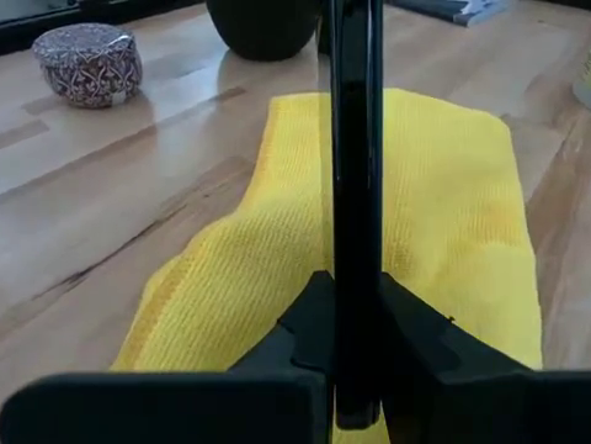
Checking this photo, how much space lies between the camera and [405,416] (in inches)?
2.87

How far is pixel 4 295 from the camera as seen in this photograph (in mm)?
200

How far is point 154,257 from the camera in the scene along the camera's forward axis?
23.4cm

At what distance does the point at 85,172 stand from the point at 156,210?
0.213ft

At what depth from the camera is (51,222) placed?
24.3 cm

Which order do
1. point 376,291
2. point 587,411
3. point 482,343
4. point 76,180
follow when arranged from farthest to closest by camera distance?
1. point 76,180
2. point 376,291
3. point 482,343
4. point 587,411

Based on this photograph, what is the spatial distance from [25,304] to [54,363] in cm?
3.9

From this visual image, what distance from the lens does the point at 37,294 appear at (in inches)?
7.99

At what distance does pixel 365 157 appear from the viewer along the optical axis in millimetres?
84

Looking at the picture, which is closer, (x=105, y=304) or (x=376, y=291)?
(x=376, y=291)

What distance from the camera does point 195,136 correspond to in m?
0.347

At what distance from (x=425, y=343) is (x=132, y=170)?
27.4 cm

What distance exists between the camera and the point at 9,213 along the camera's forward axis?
0.243 metres

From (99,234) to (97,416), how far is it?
22.6 centimetres

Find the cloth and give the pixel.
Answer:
(451, 197)

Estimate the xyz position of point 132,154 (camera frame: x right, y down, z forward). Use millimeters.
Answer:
(-124, -51, 310)

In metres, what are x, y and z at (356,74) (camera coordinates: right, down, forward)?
(0.013, -0.030, 0.082)

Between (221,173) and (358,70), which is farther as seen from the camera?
(221,173)
